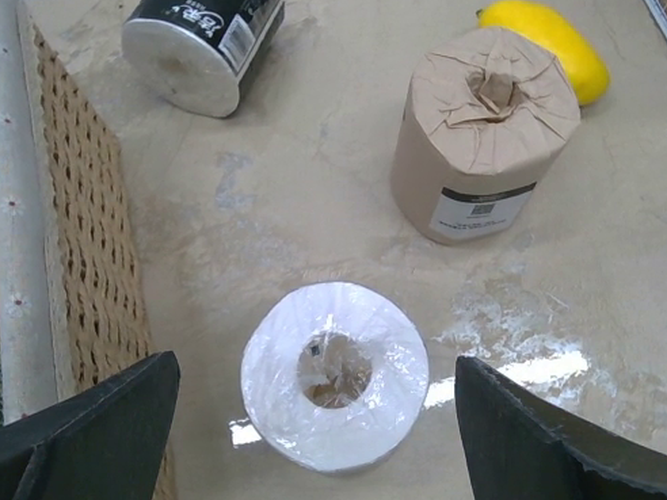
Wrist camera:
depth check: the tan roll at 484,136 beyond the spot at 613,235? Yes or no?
no
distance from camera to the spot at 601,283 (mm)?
about 392mm
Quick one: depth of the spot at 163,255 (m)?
about 0.42m
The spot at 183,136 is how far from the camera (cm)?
about 47cm
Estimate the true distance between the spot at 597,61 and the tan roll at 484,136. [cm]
about 18cm
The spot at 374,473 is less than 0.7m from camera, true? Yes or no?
yes
